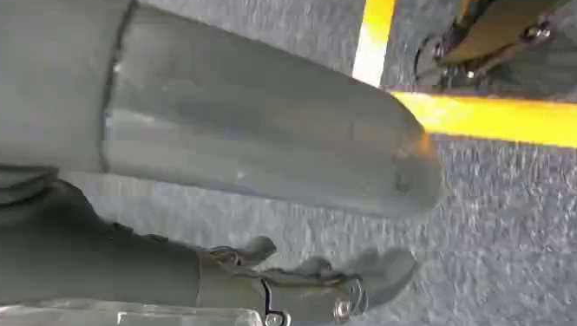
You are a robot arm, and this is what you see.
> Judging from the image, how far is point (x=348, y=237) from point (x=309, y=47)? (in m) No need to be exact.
0.36 metres
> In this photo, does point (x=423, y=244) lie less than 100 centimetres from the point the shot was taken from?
yes
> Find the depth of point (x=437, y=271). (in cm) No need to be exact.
54 centimetres
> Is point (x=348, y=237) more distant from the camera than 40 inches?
no
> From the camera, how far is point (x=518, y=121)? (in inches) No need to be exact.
19 inches
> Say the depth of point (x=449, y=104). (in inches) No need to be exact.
22 inches
